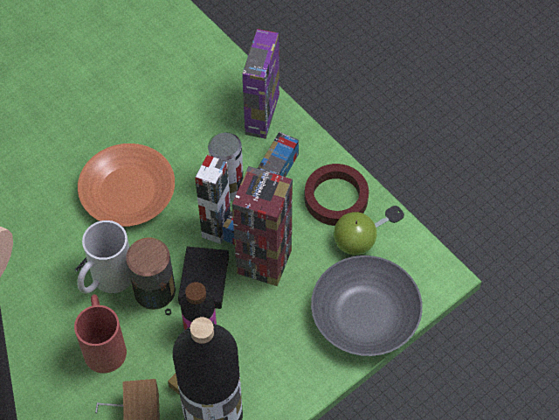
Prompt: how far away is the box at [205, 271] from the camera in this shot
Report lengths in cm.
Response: roughly 196 centimeters

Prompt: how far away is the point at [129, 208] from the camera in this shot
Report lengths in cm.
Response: roughly 204 centimeters

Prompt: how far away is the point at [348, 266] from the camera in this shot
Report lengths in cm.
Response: roughly 196 centimeters

